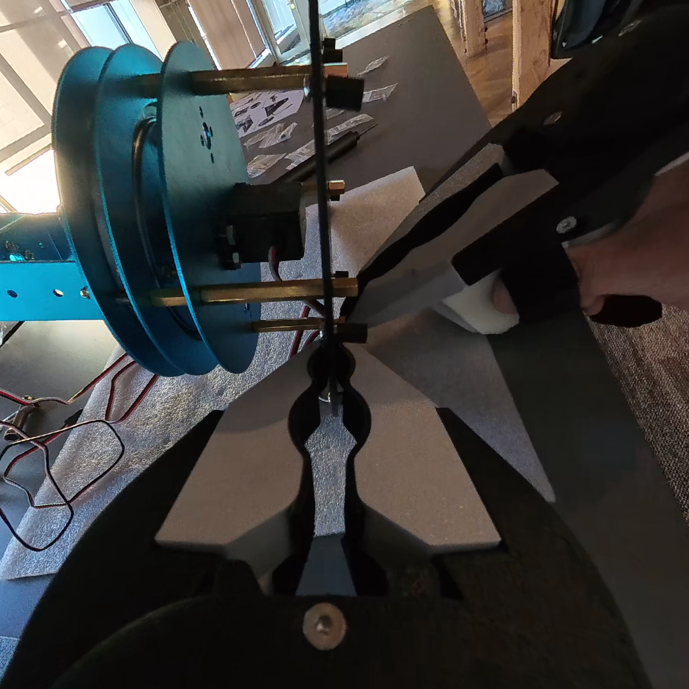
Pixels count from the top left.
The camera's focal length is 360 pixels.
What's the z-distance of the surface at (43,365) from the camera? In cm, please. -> About 35.1 centimetres
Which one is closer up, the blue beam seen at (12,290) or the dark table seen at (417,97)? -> The blue beam
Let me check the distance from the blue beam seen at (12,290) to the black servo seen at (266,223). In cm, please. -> About 10.3 centimetres
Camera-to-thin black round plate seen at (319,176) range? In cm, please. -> About 10.4 centimetres
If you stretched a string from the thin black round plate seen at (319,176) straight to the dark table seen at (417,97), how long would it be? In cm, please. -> About 47.5 centimetres
